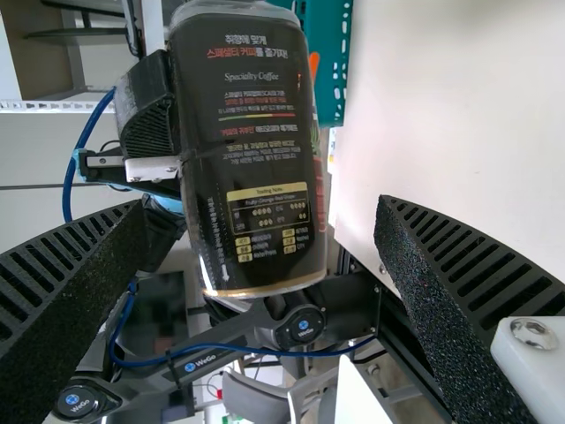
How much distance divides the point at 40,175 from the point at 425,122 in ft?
8.282

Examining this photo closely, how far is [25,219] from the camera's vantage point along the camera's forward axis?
7.451ft

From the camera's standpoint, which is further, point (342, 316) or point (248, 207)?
point (342, 316)

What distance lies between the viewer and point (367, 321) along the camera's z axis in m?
0.521

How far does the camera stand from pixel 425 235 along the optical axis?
0.302 feet

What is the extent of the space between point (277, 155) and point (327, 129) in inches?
19.87

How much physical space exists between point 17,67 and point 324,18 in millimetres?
1003

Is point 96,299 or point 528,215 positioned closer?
point 96,299

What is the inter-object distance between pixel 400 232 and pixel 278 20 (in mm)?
106

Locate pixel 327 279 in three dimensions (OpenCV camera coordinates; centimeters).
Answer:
(6.7, 10.5, 53.5)

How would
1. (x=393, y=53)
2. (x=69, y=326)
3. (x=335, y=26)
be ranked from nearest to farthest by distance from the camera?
(x=69, y=326) < (x=393, y=53) < (x=335, y=26)

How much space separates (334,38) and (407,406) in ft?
1.842

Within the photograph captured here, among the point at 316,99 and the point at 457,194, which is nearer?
the point at 457,194

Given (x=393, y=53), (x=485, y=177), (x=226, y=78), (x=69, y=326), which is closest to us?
(x=69, y=326)

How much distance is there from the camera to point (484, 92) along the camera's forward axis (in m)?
0.307

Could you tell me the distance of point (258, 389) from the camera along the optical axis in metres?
1.406

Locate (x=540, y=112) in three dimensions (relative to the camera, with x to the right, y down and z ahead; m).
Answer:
(0.197, -0.076, 0.262)

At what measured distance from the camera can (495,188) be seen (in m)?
0.304

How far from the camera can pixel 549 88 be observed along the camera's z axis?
25.4cm

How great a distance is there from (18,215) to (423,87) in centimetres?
266.8

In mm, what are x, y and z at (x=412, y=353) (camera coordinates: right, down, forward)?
(172, 189, 458)

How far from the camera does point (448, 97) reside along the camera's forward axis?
0.347m

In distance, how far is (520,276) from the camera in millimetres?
75
